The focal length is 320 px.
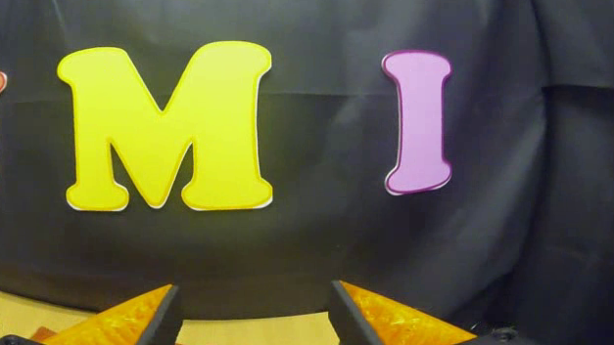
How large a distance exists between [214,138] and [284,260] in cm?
21.1

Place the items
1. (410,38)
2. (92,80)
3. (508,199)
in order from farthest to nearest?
(508,199) > (410,38) > (92,80)

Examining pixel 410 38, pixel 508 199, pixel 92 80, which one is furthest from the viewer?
pixel 508 199

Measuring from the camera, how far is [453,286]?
0.522 m

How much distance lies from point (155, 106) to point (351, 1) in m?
0.289

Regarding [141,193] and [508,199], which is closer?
[141,193]

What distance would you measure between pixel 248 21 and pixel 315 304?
48.1cm

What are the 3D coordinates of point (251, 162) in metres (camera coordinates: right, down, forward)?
(-0.065, -0.013, 0.367)

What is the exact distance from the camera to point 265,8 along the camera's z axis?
1.069 ft

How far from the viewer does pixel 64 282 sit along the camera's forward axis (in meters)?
0.359

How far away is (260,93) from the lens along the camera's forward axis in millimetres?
350

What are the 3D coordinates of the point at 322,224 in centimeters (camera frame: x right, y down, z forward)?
(2.2, 7.8, 41.2)

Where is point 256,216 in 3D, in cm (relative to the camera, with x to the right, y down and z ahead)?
(-6.2, 6.3, 38.6)

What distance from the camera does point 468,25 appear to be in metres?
0.393

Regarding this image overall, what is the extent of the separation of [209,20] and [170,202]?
25.5 cm

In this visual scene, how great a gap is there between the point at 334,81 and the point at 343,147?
9.2cm

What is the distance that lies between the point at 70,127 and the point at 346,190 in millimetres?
362

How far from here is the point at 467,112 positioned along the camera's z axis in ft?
1.387

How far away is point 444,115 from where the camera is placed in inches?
16.33

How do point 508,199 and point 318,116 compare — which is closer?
point 318,116

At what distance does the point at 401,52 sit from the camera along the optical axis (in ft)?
1.240

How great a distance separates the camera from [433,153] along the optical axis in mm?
427

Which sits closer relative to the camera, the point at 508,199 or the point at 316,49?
the point at 316,49
